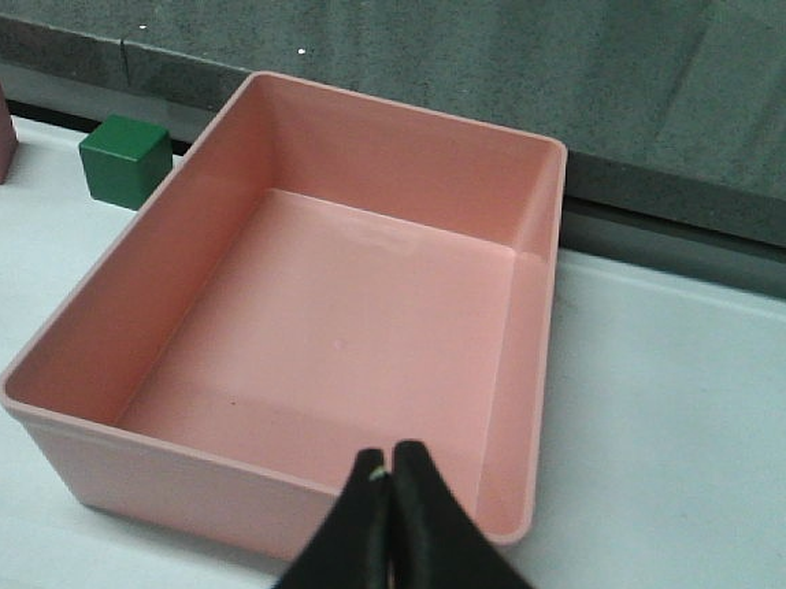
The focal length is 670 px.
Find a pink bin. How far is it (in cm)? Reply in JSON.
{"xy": [329, 288], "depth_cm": 48.7}
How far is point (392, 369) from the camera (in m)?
0.444
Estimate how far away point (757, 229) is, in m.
0.496
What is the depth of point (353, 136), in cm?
50.8
